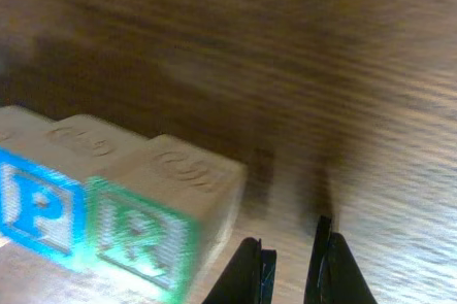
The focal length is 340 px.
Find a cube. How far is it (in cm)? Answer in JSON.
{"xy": [166, 193], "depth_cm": 8.3}
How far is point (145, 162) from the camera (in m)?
0.093
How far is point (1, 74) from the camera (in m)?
0.117
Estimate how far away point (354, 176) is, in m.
0.094
